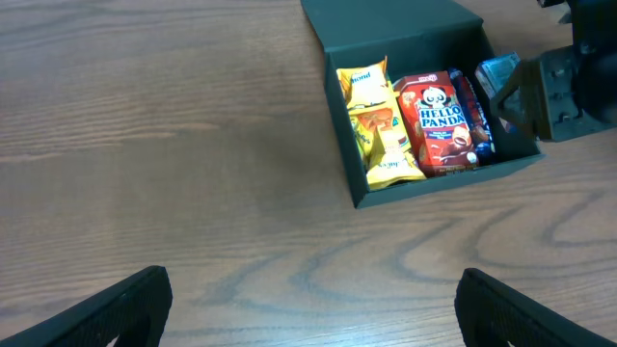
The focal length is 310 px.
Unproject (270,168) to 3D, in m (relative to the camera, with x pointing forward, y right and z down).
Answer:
(0.413, -0.053, -0.007)

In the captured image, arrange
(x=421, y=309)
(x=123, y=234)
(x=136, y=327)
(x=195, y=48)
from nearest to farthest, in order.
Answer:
(x=136, y=327) < (x=421, y=309) < (x=123, y=234) < (x=195, y=48)

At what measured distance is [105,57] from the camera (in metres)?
0.470

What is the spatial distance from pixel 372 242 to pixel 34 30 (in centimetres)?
60.5

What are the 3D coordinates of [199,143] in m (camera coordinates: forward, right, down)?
(0.425, -0.152, -0.042)

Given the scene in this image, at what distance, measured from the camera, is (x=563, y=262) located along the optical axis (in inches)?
14.64

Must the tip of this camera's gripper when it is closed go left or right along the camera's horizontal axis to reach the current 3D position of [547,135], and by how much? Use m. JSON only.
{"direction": "right", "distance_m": 0.175}

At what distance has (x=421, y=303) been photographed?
361 mm

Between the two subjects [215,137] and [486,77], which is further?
[215,137]

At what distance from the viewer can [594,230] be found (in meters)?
0.383

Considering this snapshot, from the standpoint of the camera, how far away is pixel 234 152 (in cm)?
42.0

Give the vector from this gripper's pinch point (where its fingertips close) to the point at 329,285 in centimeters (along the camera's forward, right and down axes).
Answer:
(27.3, 2.2, 9.8)

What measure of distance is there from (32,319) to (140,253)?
5.40 inches

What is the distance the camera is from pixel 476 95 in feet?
1.333

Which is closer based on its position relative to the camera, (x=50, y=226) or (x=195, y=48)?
(x=50, y=226)

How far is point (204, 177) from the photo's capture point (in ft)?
1.346

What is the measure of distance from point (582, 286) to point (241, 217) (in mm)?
415

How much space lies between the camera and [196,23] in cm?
48.6

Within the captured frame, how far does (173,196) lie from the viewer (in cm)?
40.3

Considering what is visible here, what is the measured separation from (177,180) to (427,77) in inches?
13.71

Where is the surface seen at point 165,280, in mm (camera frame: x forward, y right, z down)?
(95, -44, 32)

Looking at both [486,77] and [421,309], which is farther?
[421,309]

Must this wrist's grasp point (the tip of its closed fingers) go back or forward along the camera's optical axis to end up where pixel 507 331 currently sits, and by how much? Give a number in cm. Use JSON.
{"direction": "back", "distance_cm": 2.3}

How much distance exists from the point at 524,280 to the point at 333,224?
9.28 inches

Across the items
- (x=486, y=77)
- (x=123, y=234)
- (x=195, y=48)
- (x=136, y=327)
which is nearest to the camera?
(x=136, y=327)

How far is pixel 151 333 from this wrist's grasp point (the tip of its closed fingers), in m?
0.045

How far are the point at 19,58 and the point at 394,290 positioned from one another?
0.633m
